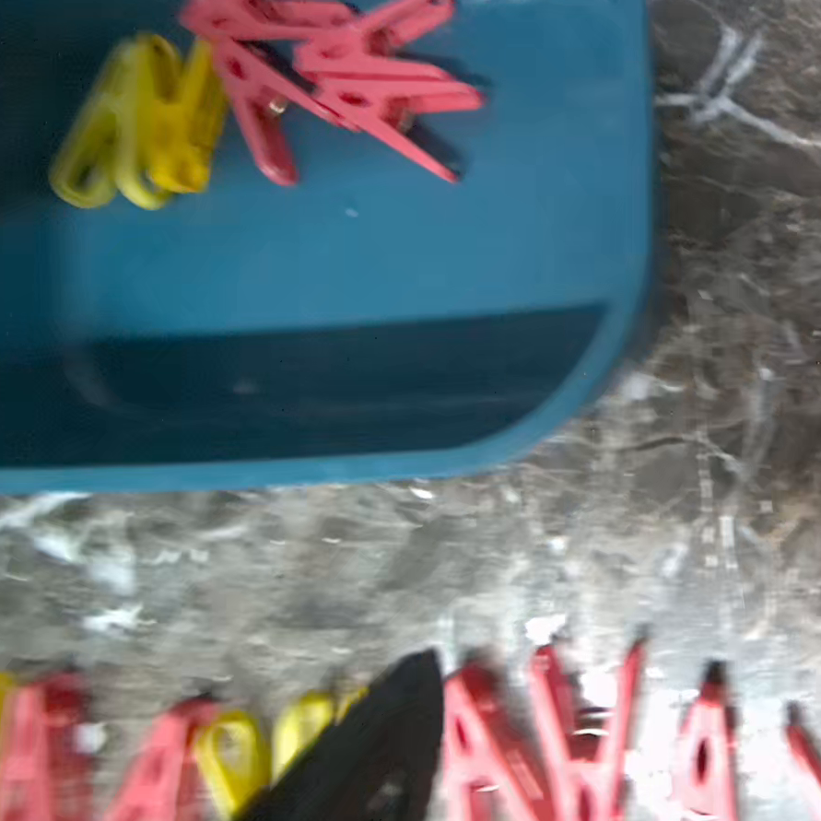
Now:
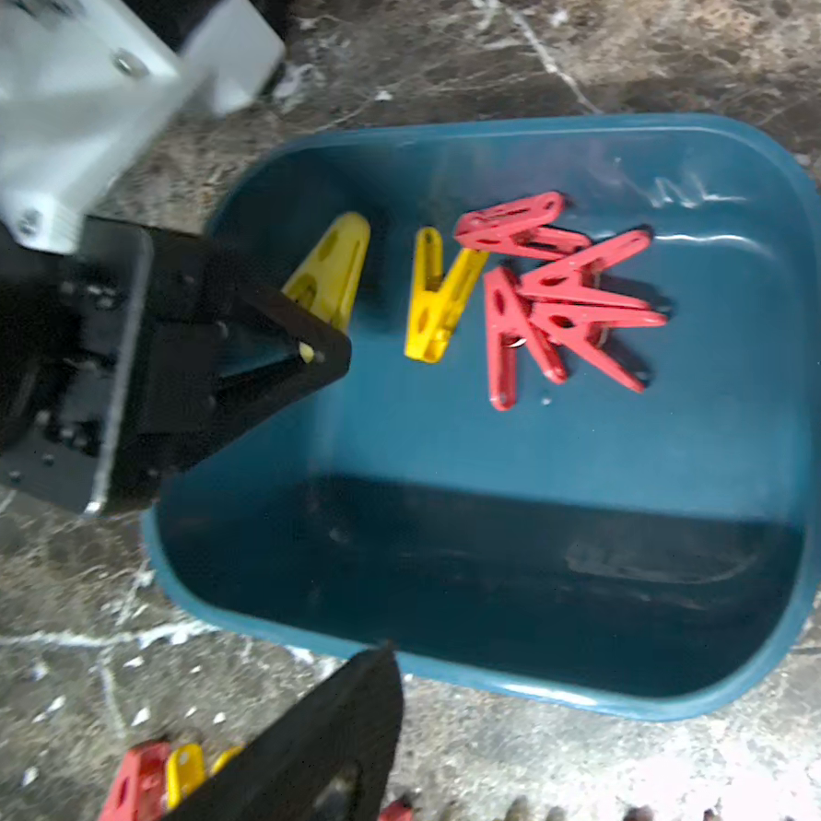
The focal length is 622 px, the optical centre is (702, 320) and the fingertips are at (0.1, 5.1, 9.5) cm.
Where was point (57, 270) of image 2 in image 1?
out of view
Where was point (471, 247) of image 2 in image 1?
[205, 36]
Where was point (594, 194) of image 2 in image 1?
out of view
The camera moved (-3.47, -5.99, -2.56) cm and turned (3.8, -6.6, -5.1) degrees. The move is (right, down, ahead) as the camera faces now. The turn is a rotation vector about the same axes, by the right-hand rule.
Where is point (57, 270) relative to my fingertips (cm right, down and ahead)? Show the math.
Match in image 1: out of view, so can't triangulate
Estimated depth: about 15.3 cm
Right of the camera = (x - centre x) * depth / focal length = (57 - 702) * 15.3 / 622 = -15.9 cm
Down from the camera = (y - centre y) * depth / focal length = (270 - 320) * 15.3 / 622 = -1.2 cm
From the fingertips = (right, down, depth) - fingertips = (-15.9, -1.2, 15.3) - (0.1, 5.1, 9.5) = (-16.0, -6.3, 5.8) cm
Is that point where the fingertips would close? no
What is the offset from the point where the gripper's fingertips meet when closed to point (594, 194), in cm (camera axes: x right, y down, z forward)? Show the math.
Match in image 1: out of view, so can't triangulate
Estimated depth: about 24.5 cm
Right of the camera: about -4.2 cm
Down from the camera: about -4.6 cm
From the fingertips = (right, down, depth) - fingertips = (-4.2, -4.6, 24.5) - (0.1, 5.1, 9.5) = (-4.3, -9.7, 15.0) cm
Is that point where the fingertips would close? no
